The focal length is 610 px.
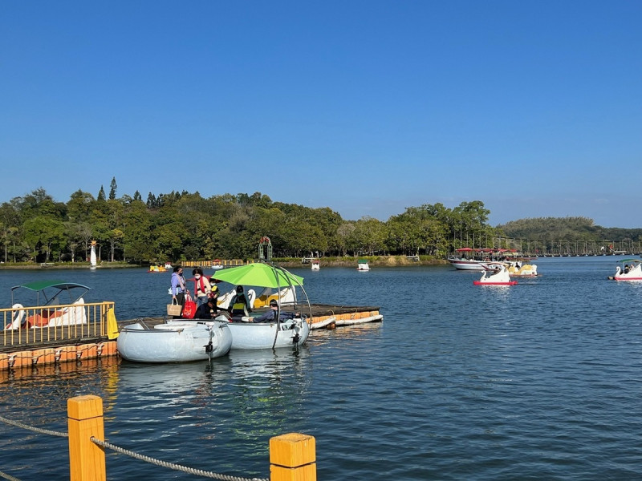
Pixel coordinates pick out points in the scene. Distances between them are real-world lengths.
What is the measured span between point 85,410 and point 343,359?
1872cm

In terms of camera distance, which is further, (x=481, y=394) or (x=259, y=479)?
(x=481, y=394)

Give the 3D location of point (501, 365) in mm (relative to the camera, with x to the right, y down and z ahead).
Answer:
(7064, 4871, 23672)

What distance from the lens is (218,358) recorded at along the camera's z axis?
24594 millimetres

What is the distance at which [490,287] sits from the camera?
7775 cm

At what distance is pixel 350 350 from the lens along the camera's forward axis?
27125 mm

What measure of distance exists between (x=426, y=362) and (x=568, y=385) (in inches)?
227

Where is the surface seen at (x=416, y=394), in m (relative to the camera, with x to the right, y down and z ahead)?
(2.96, 4.75, 18.73)

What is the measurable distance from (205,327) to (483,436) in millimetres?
12297

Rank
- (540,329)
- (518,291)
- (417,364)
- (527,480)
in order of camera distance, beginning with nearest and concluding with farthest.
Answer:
(527,480) → (417,364) → (540,329) → (518,291)

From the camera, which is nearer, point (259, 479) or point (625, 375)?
point (259, 479)

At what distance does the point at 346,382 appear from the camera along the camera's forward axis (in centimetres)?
2055

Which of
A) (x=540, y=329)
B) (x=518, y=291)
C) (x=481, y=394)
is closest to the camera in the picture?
(x=481, y=394)

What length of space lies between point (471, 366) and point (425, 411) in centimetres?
727

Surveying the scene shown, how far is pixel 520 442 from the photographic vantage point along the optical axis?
46.2 ft

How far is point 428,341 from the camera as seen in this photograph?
30.2 metres

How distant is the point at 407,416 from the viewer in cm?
1616

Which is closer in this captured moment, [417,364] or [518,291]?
[417,364]

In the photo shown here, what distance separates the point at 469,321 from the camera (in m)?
39.5

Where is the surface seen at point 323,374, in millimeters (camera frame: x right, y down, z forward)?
(73, 4859, 21922)

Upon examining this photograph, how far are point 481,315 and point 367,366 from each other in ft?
72.3

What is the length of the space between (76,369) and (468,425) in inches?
576

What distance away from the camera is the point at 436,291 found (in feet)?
233
